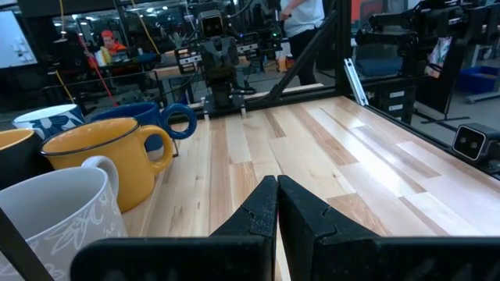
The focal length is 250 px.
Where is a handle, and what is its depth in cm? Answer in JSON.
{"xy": [103, 161], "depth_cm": 26.1}
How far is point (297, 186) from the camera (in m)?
0.091
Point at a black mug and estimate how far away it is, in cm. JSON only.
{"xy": [23, 164], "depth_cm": 26.6}
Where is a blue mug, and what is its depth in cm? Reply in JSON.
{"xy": [148, 116], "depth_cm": 41.6}
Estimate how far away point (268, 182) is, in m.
0.096
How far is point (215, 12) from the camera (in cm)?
55.1
